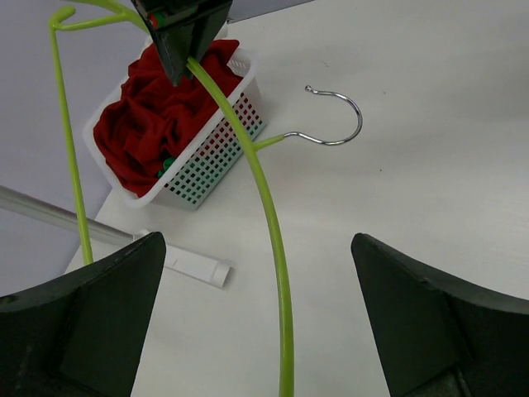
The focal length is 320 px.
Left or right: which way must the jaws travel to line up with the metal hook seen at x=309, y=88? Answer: right
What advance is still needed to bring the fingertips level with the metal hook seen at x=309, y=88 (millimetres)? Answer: about 366 millimetres
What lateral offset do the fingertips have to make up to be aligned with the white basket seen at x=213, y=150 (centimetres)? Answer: 7.2 centimetres left
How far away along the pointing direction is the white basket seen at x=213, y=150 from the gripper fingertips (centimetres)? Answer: about 26.0 centimetres
